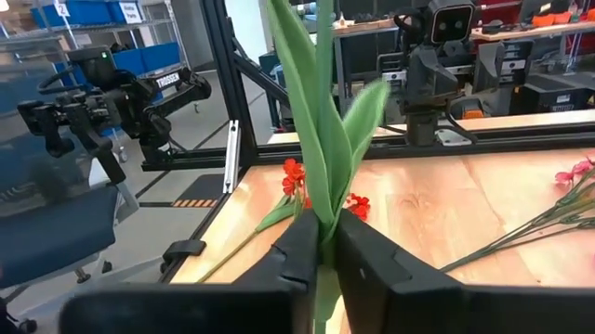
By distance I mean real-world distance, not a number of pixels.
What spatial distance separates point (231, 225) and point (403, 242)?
258mm

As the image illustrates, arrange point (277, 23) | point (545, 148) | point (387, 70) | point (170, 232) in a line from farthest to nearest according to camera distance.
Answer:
point (170, 232) > point (545, 148) > point (387, 70) > point (277, 23)

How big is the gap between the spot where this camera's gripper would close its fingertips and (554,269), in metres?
0.339

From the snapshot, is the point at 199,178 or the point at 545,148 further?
the point at 199,178

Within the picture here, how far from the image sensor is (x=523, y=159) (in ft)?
1.667

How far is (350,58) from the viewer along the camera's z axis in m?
2.725

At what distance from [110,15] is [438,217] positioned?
391.8 centimetres

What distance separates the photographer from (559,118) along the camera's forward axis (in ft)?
2.006

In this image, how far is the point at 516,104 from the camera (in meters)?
1.959

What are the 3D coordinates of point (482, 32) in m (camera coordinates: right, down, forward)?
(1.617, -1.196, 2.590)

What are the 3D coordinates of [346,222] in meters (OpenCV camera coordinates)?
(0.015, 0.016, 0.092)

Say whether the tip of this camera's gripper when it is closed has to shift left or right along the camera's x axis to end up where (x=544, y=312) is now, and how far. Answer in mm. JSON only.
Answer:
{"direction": "right", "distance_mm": 18}

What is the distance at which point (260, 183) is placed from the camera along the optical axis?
58.1 cm

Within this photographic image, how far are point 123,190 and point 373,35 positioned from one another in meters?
2.308

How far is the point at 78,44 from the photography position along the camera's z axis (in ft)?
9.889

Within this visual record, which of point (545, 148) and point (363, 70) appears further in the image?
point (363, 70)

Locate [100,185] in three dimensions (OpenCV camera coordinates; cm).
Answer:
(-74.0, 5.9, 111.3)

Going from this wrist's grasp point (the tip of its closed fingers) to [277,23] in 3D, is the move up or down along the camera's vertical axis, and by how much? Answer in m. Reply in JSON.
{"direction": "up", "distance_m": 0.064}

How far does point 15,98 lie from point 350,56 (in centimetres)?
233.5

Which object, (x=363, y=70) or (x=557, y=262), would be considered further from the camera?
(x=363, y=70)

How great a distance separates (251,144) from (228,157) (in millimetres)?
68

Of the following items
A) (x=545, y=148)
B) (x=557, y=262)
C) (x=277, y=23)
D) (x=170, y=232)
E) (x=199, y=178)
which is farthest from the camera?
(x=199, y=178)

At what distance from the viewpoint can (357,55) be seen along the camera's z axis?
8.888 feet

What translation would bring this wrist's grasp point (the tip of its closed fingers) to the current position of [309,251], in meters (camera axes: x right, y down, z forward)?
(-0.008, 0.001, -0.038)

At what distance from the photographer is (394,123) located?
672 mm

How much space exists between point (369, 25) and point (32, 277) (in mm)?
2697

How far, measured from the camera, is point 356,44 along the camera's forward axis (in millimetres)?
2660
